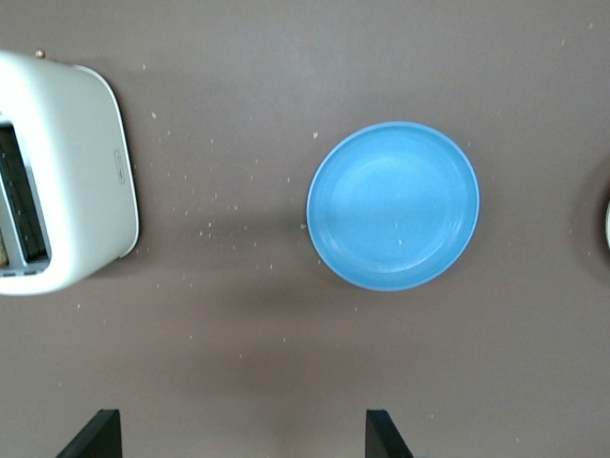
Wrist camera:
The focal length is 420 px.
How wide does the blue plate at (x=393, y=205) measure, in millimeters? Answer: 199 millimeters.
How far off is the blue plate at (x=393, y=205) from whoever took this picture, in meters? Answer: 0.501 meters.
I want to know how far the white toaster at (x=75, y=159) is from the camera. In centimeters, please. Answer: 39.2 centimeters.
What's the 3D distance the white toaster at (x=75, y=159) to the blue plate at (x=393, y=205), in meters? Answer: 0.352 meters.
